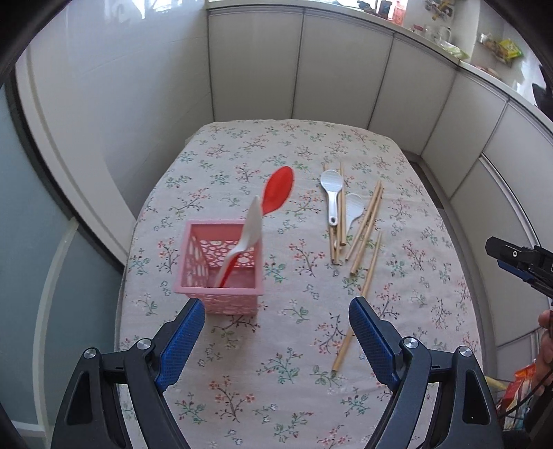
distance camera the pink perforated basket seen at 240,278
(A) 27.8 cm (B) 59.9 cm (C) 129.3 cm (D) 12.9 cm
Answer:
A
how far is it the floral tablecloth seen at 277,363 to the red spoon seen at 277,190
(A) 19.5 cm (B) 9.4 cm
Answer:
A
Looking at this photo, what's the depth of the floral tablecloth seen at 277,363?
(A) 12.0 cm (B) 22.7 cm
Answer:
B
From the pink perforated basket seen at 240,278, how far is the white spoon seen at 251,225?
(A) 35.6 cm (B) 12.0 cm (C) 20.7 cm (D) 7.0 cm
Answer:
B
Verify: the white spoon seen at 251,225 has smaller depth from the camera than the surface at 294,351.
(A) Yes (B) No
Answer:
A
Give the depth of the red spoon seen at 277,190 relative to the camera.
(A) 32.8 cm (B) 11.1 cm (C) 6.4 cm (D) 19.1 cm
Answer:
D
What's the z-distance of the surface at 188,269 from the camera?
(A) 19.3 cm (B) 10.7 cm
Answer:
A
